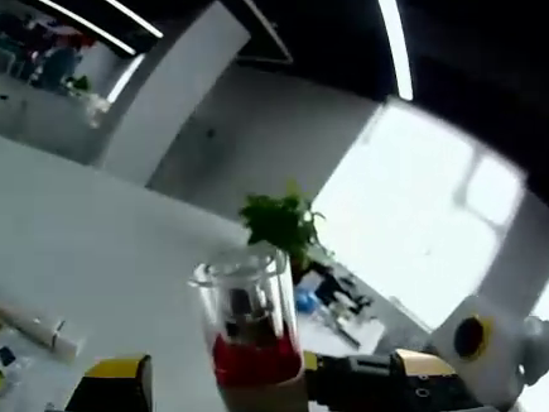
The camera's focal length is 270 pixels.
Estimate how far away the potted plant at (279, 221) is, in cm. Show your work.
True size ≈ 30.4 cm
Endpoints: (271, 197), (295, 267)
Apparent size = √((295 − 271)² + (267 − 197)²) = 74 px
Depth = focal length × true size / apparent size = 270 × 30.4 / 74 = 110.9 cm
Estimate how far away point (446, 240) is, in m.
1.858
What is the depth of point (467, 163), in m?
1.778
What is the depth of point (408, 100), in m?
2.071
